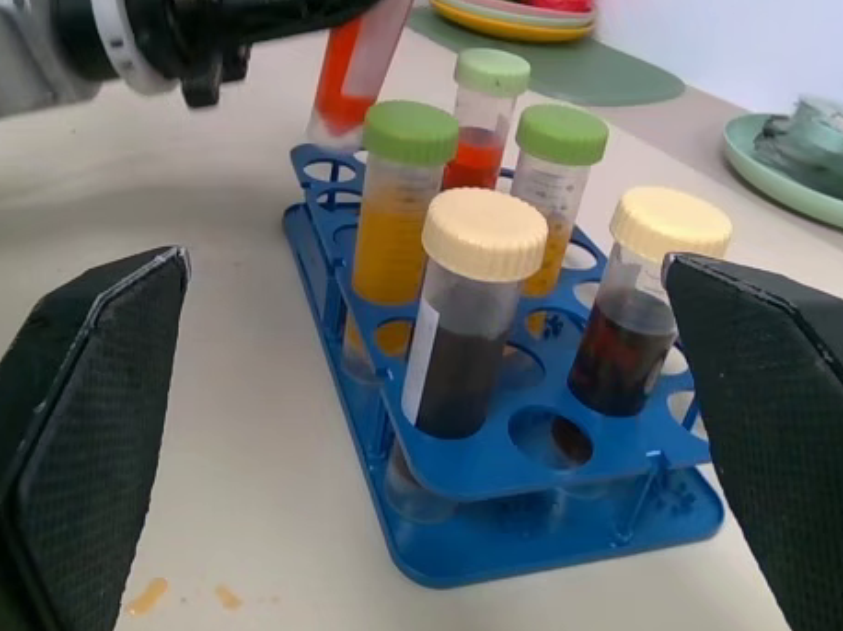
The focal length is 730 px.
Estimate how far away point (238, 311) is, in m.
0.330
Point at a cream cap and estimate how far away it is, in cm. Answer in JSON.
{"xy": [483, 234], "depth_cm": 19.2}
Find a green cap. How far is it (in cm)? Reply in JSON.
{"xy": [556, 133], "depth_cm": 26.7}
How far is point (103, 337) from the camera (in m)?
0.072
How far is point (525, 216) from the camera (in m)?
0.201
